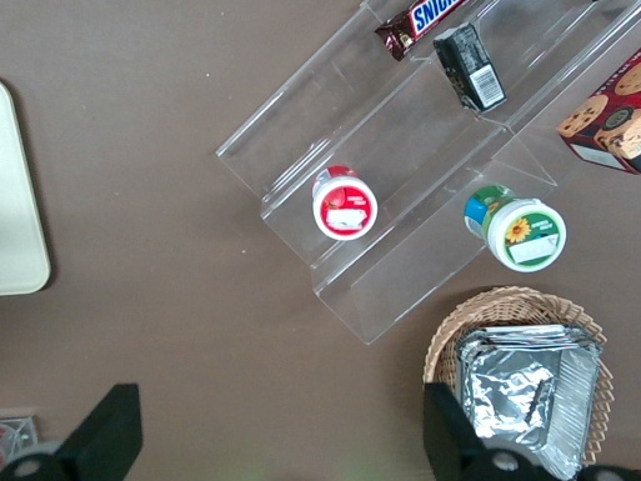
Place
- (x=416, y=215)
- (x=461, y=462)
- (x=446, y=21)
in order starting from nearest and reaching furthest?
(x=461, y=462) → (x=446, y=21) → (x=416, y=215)

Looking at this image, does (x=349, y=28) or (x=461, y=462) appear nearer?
(x=461, y=462)

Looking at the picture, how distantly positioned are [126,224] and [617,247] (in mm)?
591

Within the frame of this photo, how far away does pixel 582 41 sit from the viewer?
0.508 m

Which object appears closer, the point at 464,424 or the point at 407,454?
the point at 464,424

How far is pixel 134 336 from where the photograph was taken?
620 mm

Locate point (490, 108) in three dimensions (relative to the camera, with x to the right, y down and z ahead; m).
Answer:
(0.144, -0.112, 0.417)

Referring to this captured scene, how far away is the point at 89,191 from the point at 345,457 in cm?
47.7

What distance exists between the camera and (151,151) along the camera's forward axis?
550 mm

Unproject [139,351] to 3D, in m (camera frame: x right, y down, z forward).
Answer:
(-0.226, 0.139, 0.627)

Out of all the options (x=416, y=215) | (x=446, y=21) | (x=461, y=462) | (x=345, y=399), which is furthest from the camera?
(x=345, y=399)

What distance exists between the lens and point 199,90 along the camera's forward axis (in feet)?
1.740

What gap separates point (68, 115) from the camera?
20.94 inches

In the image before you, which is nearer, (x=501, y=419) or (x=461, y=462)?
(x=461, y=462)

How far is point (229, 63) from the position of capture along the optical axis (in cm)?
52.3

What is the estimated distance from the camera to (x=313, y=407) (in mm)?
665

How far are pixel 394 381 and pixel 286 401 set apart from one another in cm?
14.3

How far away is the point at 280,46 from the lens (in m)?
0.521

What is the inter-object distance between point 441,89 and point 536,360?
1.099 feet

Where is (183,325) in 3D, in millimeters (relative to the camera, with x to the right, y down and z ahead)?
(-170, 105, 618)

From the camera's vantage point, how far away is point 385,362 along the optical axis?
2.135ft

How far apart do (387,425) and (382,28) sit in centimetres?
49.8

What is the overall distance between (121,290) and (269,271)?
0.179 meters
